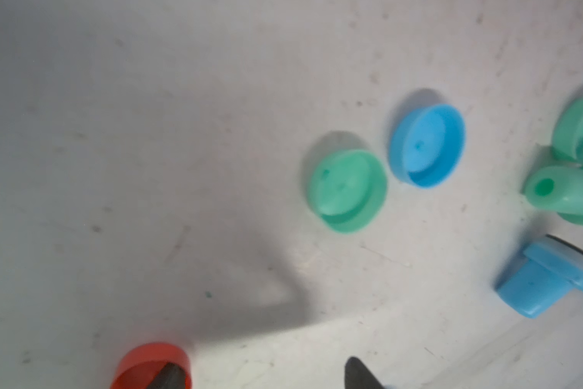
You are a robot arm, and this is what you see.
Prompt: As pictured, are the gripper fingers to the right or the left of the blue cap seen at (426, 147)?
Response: Left

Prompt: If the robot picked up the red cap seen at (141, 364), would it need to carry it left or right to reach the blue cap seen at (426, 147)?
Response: Right

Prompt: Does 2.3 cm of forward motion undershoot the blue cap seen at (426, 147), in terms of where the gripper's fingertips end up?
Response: Yes

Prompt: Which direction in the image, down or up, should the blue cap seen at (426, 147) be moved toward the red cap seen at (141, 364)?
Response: Down

